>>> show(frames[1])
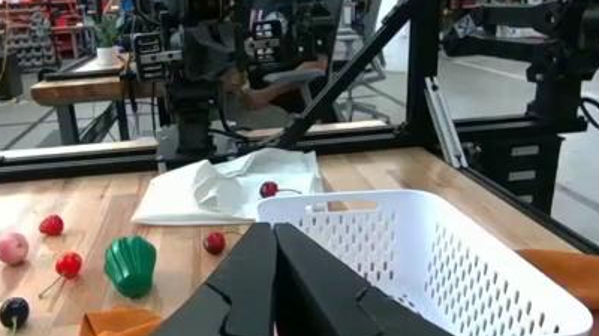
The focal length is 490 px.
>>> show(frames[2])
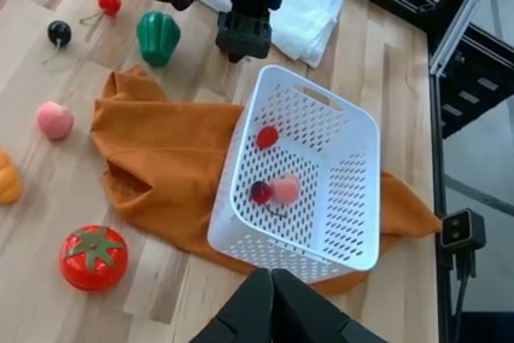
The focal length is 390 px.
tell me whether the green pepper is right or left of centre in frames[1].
Left
